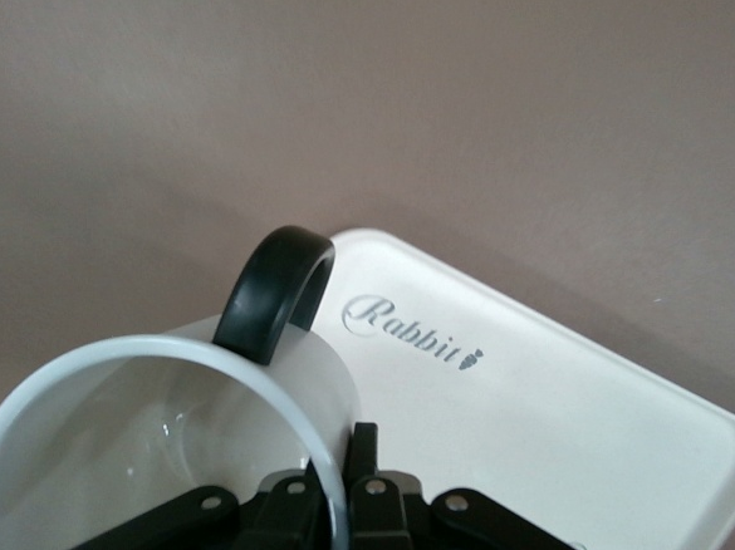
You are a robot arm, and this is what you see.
Now determine: the cup at (x=162, y=443) or pixel (x=715, y=104), which is farther from the camera? pixel (x=715, y=104)
Now determine: pixel (x=517, y=430) or pixel (x=263, y=373), which is farther from the camera? pixel (x=517, y=430)
From where this photo was taken, how far away is pixel (x=357, y=217), in mm? 281
What distance separates pixel (x=8, y=217) from the camera, in mm? 287
depth from camera for pixel (x=706, y=134)
[mm] 270
Calculate the distance from pixel (x=357, y=217) to the cup at (x=162, y=443). [mm] 162
Pixel (x=517, y=430) and pixel (x=616, y=107): distance, in mm? 195
What's the distance to pixel (x=616, y=107) from the camera position, in mm? 270
